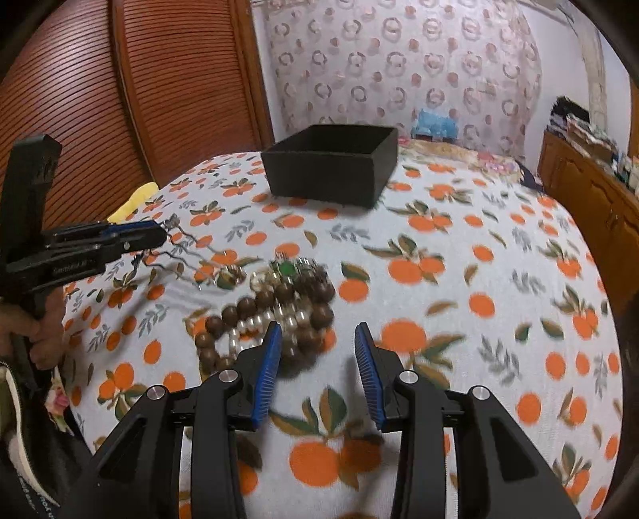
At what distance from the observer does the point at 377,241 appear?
0.204m

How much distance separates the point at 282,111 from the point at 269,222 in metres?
2.332

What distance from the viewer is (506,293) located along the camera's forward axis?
0.478 feet

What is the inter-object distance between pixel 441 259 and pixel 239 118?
1.338 m

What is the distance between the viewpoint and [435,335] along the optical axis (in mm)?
136

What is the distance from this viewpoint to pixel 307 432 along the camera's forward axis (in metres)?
0.107

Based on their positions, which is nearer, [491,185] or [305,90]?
[491,185]

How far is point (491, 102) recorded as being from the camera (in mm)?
1206

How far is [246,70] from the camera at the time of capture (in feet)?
3.236

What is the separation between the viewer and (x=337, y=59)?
4.872 feet

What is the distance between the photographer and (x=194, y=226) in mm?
266

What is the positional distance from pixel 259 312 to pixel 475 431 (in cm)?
12.1

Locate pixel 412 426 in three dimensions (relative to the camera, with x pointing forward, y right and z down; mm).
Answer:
(54, 26, 43)

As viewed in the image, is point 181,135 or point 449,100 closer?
point 181,135

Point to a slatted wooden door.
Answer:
[159,80]

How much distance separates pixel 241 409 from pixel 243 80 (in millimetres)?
1489

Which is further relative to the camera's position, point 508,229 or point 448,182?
point 448,182

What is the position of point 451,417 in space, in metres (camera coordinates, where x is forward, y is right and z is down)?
(0.061, 0.043, 0.048)
